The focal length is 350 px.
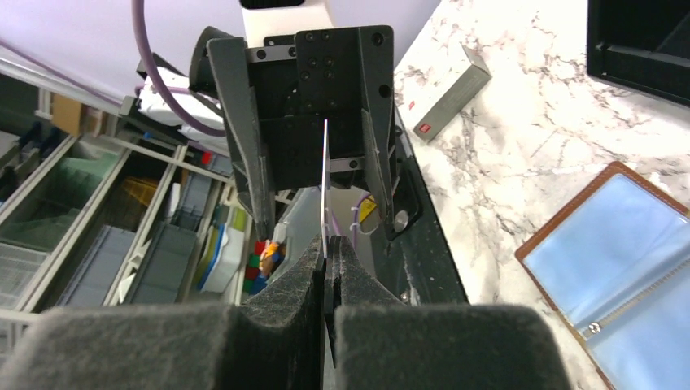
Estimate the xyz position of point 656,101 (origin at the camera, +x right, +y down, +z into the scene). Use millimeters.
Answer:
(217, -68, 246)

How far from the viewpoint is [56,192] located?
7.166ft

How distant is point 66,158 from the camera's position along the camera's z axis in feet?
7.581

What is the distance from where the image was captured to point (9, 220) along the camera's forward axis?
6.211 feet

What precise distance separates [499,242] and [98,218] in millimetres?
2511

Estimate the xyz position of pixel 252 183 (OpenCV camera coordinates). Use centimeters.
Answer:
(-4.8, -0.7, 17.8)

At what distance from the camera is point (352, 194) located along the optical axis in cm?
64.2

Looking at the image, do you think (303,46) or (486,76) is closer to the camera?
(303,46)

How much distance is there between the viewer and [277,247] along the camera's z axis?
2.955 ft

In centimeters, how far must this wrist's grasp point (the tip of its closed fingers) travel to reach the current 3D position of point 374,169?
6.4

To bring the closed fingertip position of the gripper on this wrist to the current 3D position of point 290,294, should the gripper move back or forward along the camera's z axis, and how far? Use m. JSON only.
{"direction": "back", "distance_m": 0.067}

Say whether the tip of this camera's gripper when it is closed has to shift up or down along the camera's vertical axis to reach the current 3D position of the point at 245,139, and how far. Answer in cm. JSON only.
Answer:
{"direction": "up", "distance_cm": 4.9}

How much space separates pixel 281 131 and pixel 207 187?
258.5 centimetres

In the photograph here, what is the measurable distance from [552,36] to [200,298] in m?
2.257

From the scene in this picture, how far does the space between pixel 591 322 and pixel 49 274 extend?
7.470 ft

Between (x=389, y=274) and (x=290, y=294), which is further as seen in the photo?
(x=389, y=274)

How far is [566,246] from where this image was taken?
0.257 m

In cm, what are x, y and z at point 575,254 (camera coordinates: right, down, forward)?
(16.3, 4.1, 25.0)

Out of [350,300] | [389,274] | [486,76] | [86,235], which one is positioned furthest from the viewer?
[86,235]

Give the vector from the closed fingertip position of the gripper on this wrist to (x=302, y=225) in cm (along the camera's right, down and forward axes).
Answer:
(-10.2, 4.9, 70.1)

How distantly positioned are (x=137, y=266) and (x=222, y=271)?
1.580 feet

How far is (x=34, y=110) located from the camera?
2263 mm

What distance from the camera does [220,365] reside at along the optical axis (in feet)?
0.099

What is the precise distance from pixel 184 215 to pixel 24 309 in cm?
94.7

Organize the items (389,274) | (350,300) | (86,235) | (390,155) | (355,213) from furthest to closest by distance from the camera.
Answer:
(86,235) → (355,213) → (389,274) → (390,155) → (350,300)

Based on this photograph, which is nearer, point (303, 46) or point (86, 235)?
point (303, 46)

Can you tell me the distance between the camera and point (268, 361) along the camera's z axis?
4.3 cm
